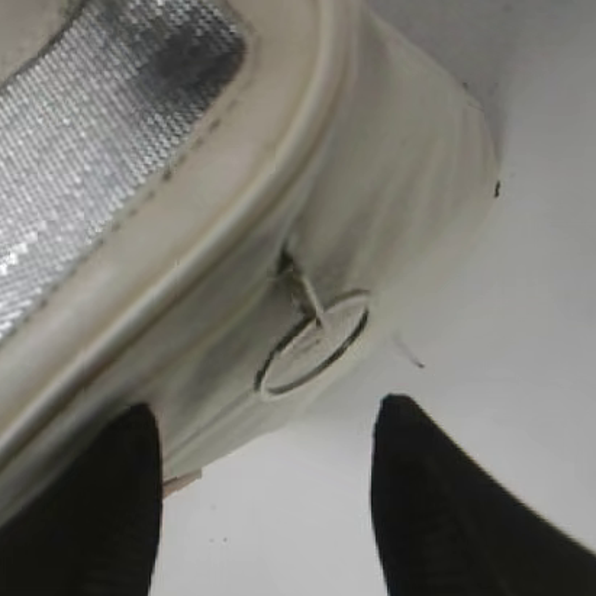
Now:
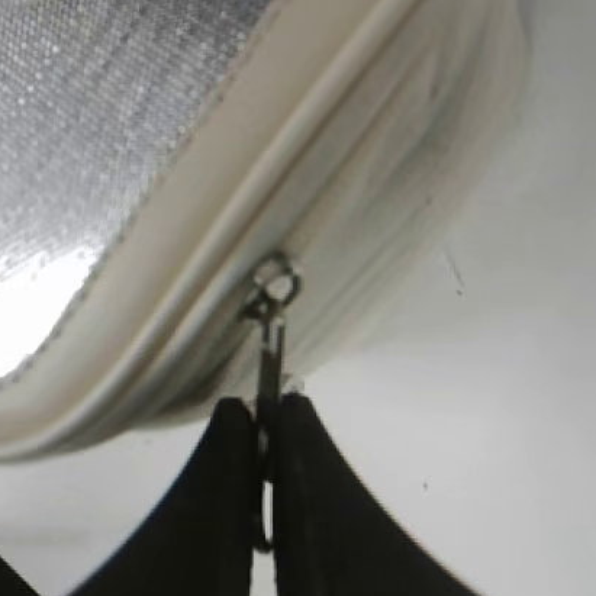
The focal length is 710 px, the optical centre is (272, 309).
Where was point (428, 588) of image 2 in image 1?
on the gripper
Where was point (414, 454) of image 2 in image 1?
[349, 515]
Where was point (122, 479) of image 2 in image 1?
hidden
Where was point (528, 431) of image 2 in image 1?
hidden
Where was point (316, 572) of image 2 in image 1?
on the gripper
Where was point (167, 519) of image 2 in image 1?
on the gripper
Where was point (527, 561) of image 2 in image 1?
out of view
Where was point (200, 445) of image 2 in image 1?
on the gripper
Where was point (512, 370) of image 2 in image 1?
hidden
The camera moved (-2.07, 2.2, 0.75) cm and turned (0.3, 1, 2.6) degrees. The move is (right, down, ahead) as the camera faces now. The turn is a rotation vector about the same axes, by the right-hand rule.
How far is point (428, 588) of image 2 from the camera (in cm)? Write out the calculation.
Match in image 1: it moves with the camera, so can't triangulate
Depth ≈ 6.9 cm
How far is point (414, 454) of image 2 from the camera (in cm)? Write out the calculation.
Match in image 1: (349, 515)
Lens distortion: small
With the camera's turn undone = (349, 515) rotated by (-0.3, -1, -2.6) degrees = (346, 515)
Shift in x = 346 − 414 = -68 px
Pixels from centre = 346 − 272 = 74 px
Depth = (focal length × move right − pixels from centre × move ahead) / shift = (710 × (-2.07) − 74 × 0.75) / (-68) = (-1469.7 − 55.5) / (-68) = -1525.2 / (-68) = 22.4 cm
